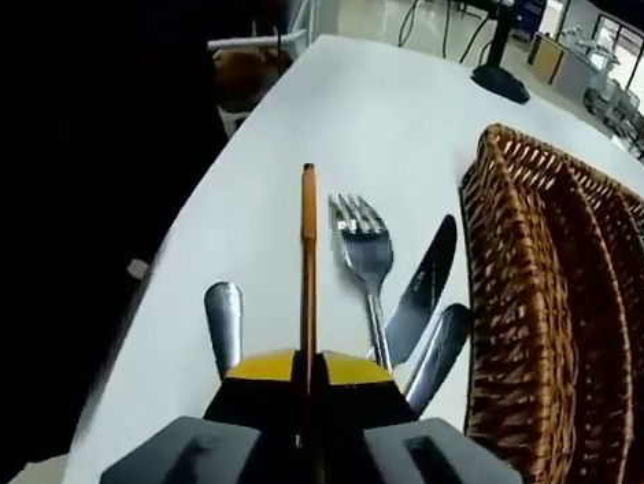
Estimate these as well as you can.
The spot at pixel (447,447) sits 53 mm from the camera.
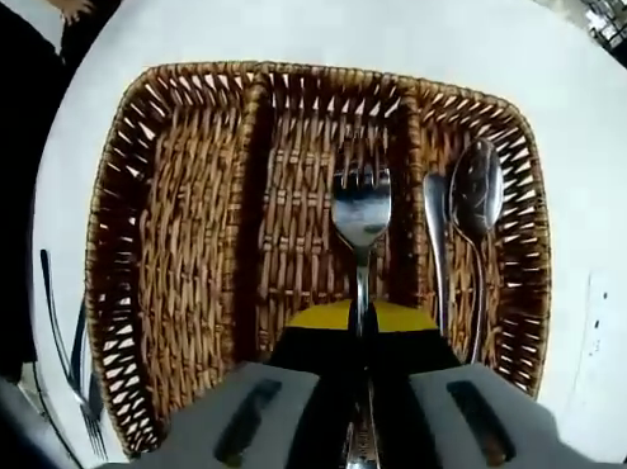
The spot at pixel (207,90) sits 139 mm from the camera.
